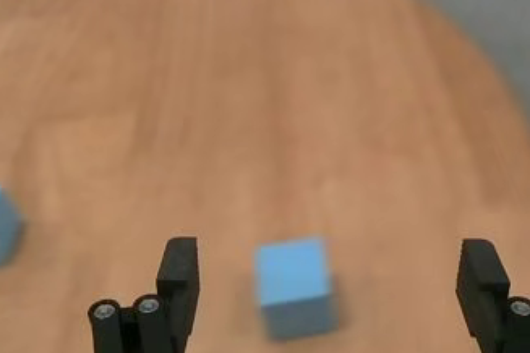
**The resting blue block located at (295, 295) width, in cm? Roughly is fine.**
3 centimeters.

